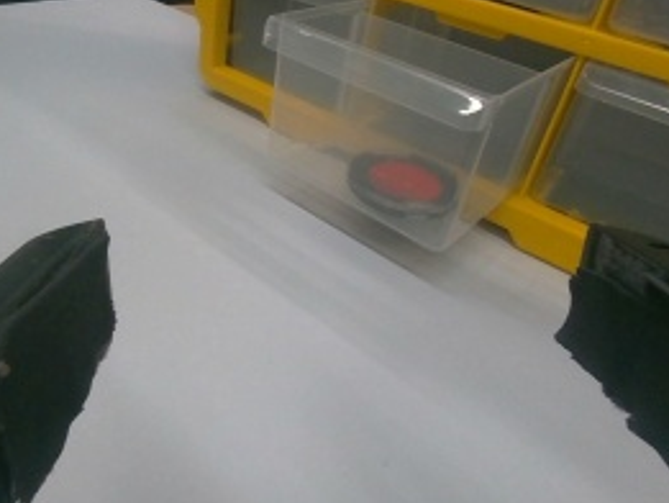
the round red-and-black disc width estimate	0.028 m
